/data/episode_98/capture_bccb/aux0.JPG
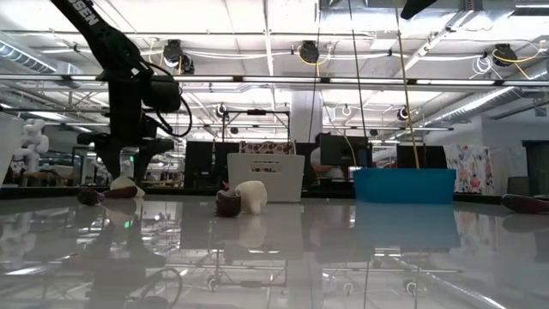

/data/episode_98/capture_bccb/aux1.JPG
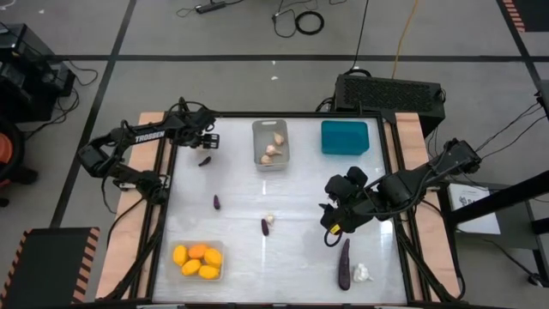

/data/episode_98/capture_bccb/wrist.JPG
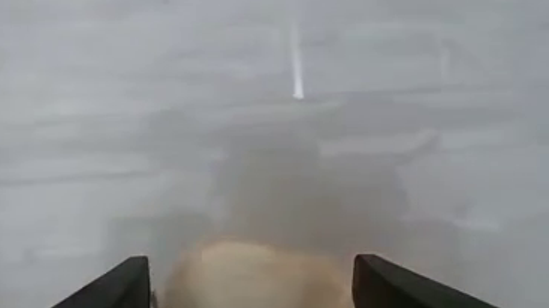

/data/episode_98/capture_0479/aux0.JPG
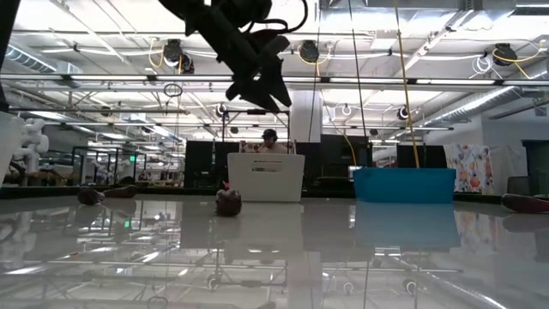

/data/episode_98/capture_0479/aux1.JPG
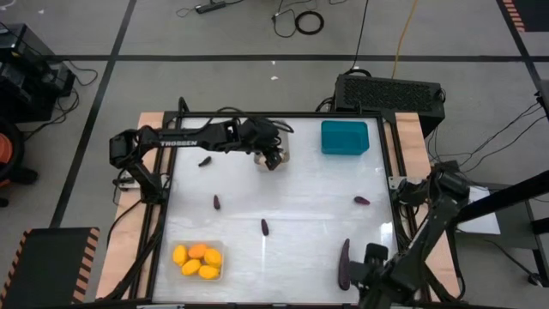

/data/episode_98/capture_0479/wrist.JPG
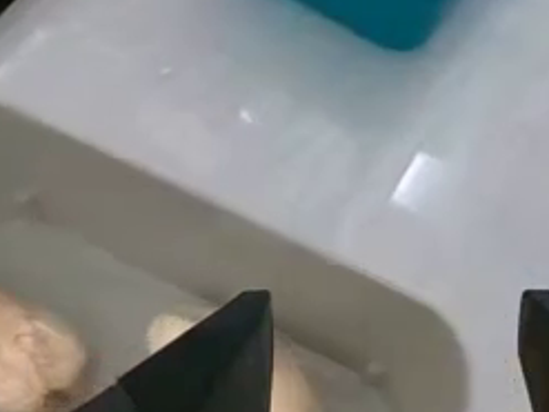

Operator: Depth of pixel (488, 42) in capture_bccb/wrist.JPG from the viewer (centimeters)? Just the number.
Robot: 14.1
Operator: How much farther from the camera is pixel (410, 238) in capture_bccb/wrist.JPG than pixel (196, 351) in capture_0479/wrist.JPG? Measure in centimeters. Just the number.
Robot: 5.3
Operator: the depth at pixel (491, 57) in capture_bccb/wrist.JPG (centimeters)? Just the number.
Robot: 14.1
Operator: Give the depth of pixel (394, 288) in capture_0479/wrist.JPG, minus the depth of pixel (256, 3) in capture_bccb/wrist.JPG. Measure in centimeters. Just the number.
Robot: 5.5
